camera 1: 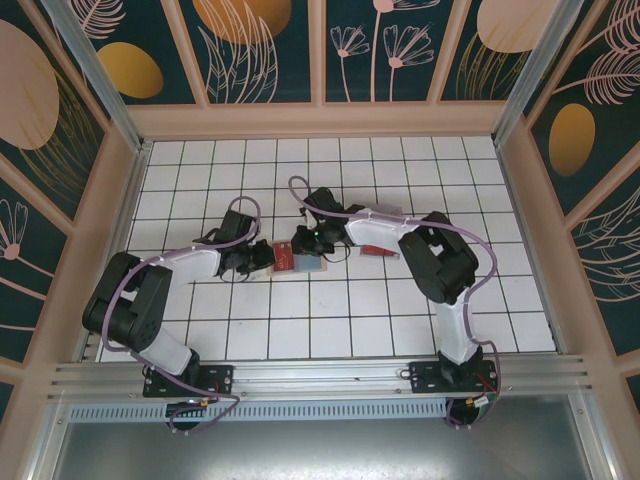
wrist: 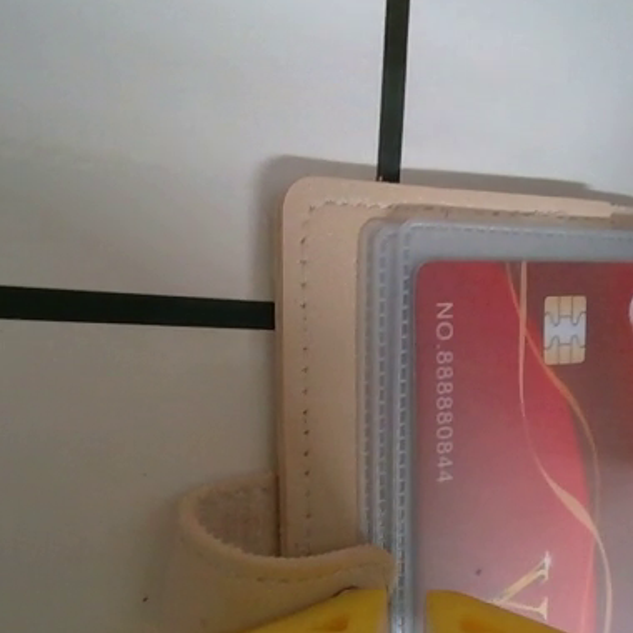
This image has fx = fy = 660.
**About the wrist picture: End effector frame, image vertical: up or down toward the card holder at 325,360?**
up

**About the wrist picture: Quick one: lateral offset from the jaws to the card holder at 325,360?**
0.012 m left

